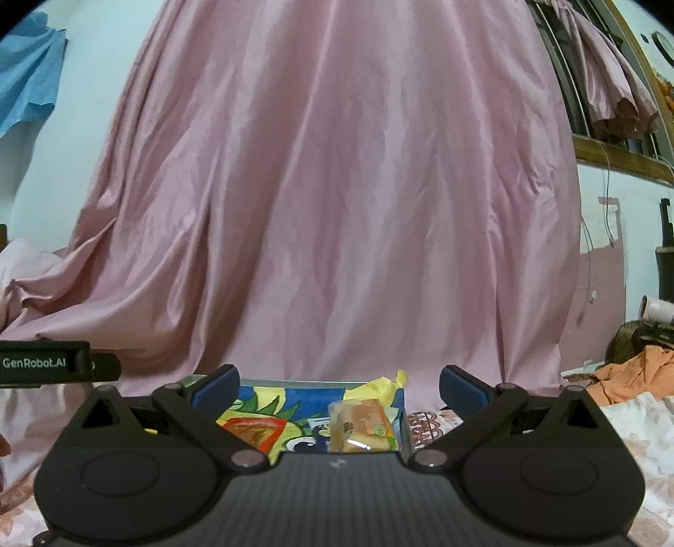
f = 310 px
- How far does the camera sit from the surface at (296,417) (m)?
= 0.415
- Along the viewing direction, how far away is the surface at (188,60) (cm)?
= 48.9
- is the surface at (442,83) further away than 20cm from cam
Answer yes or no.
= yes
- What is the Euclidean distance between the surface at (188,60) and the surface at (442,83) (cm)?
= 55.3
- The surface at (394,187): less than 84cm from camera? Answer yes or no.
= yes
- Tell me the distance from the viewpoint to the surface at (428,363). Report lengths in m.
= 0.584
